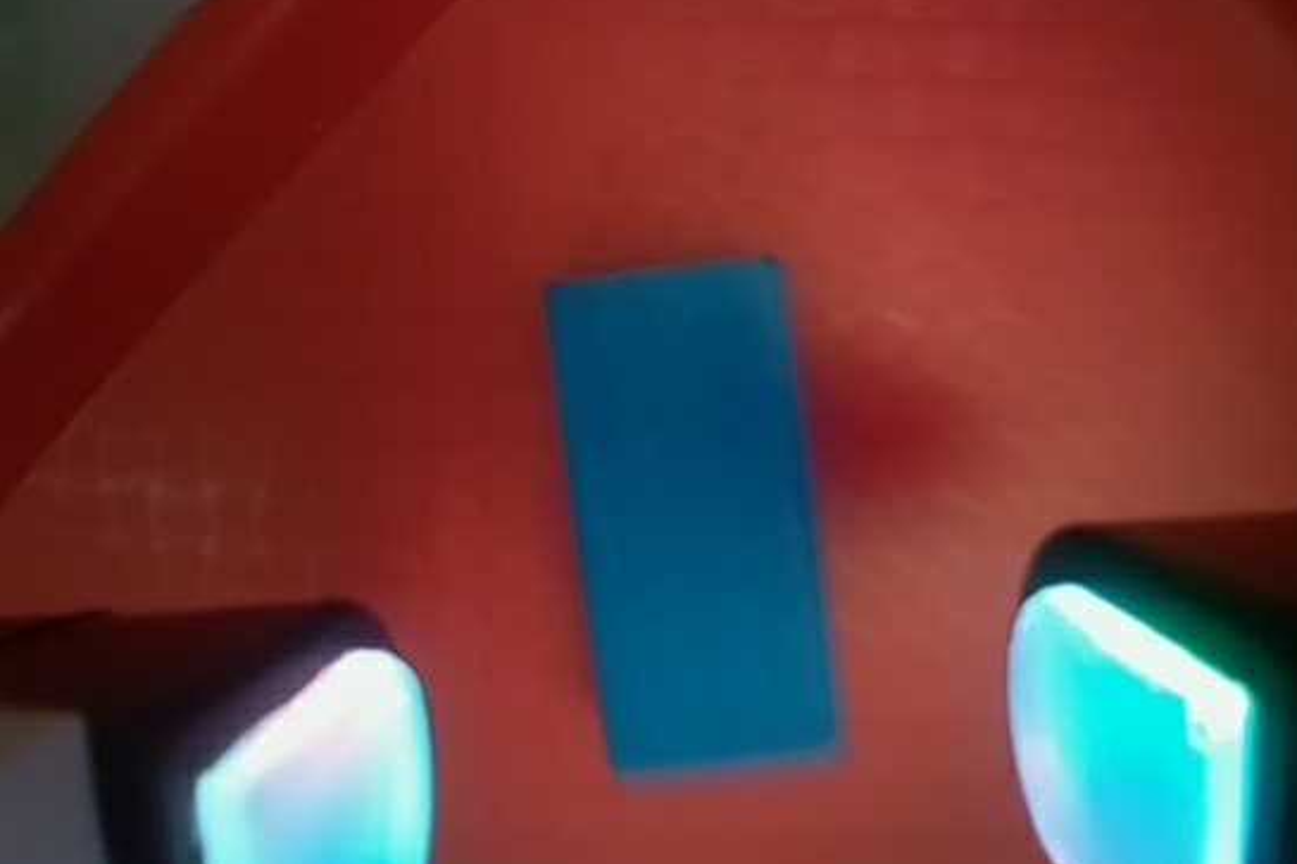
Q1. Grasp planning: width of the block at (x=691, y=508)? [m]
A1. 0.033 meters

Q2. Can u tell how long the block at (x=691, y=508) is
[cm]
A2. 7.0 centimeters

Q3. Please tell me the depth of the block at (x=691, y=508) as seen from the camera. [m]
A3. 0.109 meters

